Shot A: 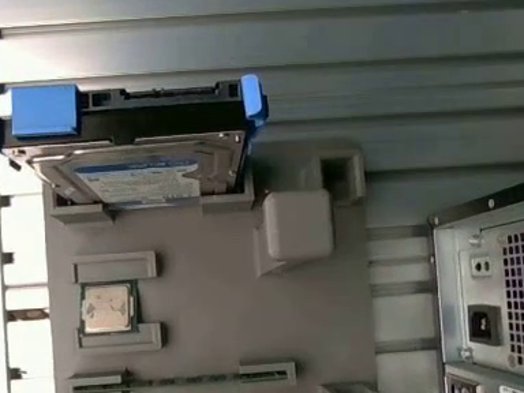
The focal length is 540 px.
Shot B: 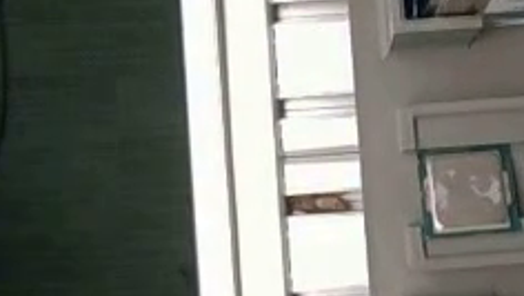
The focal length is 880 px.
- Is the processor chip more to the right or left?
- right
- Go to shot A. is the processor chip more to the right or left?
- left
